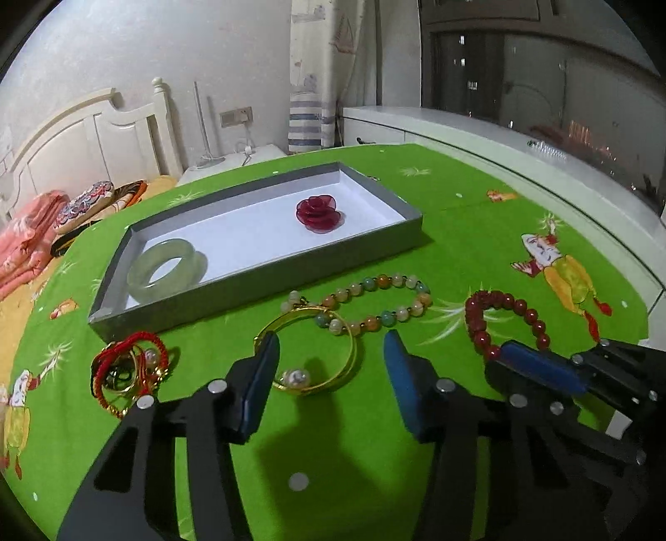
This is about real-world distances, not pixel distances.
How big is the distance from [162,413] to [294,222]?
0.228 metres

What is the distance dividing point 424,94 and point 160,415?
126.9 cm

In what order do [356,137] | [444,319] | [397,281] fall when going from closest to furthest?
[444,319] → [397,281] → [356,137]

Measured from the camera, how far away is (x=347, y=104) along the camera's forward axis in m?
0.837

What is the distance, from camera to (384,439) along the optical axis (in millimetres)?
110

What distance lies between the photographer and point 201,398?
0.221 feet

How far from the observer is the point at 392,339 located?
0.110m

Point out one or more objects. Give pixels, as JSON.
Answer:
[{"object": "gold bangle", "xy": [316, 354]}]

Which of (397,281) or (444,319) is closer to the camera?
(444,319)

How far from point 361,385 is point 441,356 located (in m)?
0.053

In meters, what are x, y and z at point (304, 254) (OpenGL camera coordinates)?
(-0.019, 0.014, -0.176)

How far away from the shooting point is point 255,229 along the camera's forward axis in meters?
0.260

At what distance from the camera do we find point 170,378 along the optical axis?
0.449ft

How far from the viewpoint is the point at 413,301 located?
17.5cm

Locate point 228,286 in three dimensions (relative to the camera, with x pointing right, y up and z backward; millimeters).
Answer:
(-71, -9, -167)

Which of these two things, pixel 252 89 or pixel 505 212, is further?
pixel 252 89

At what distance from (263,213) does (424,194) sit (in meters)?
0.205

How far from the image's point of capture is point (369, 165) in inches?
15.78
